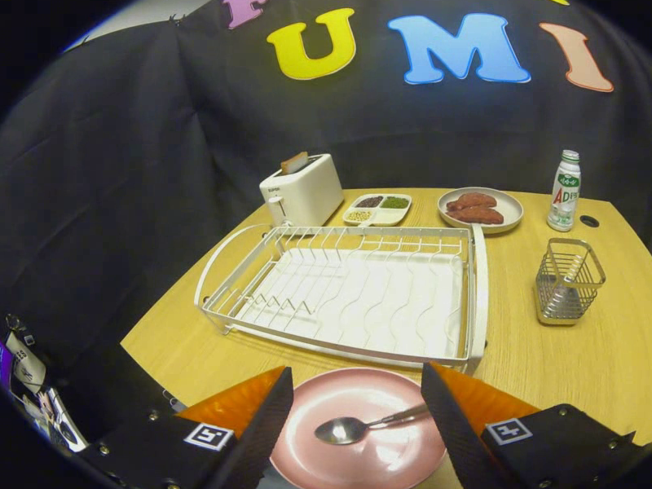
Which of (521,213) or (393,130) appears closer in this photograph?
(521,213)

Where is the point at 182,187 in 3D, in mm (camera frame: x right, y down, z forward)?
(-577, -270, 936)

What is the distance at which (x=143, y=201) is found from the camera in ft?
2.669

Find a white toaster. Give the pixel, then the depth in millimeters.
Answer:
(303, 191), 588 millimeters

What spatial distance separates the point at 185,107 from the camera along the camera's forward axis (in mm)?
823

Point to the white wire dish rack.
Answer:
(350, 292)

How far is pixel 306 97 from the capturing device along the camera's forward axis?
0.715m

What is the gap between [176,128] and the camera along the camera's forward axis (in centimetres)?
83.3

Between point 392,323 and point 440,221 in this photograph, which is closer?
point 392,323

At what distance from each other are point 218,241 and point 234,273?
2.472 ft

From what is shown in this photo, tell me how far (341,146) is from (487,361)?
29.87 inches

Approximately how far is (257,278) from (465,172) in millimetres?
638

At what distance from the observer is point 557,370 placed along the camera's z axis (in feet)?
0.629

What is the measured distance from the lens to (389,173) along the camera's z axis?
0.776 meters

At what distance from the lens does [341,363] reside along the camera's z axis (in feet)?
1.029

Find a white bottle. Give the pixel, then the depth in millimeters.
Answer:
[565,192], 359 millimeters

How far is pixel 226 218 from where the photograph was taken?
45.17 inches

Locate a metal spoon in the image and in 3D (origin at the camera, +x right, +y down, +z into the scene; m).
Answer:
(359, 426), at (0.028, 0.216, 0.215)

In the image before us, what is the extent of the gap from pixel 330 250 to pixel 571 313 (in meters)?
0.455

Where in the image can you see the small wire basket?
[569, 281]

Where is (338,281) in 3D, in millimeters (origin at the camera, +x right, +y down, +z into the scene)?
(21, 74, 459)

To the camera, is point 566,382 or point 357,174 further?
point 357,174
